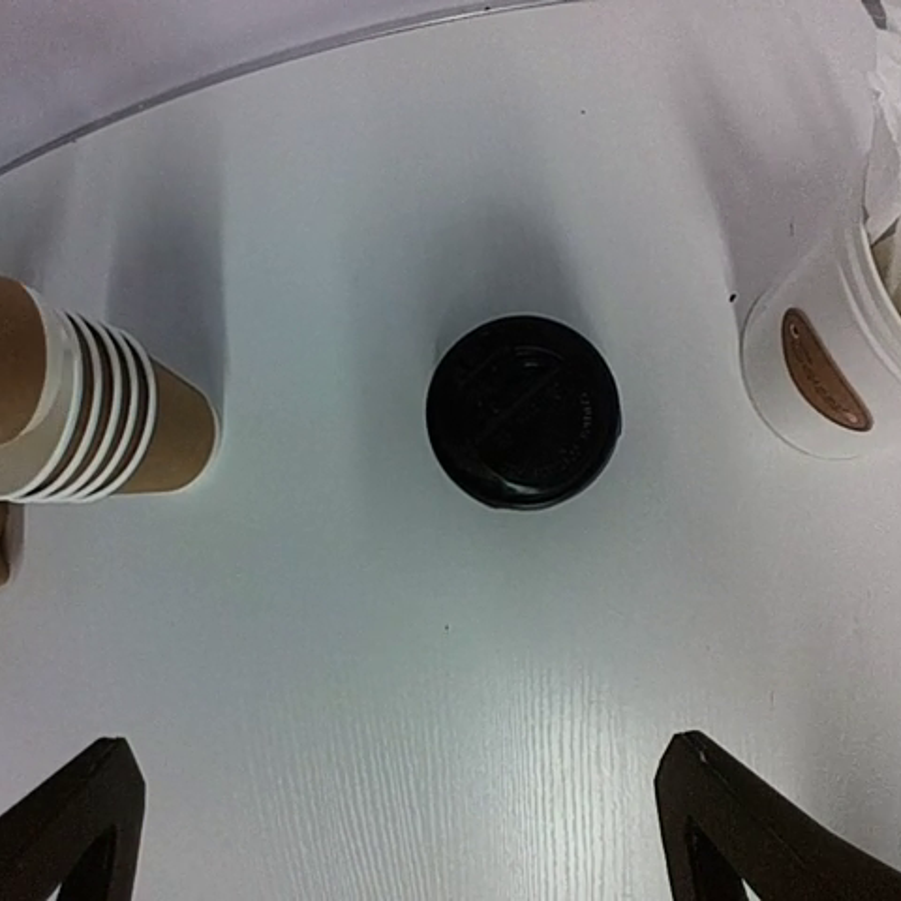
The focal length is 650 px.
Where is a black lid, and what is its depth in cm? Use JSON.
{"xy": [524, 412], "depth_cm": 28.2}
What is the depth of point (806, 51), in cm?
31.7
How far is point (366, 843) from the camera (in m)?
0.316
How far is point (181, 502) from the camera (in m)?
0.369
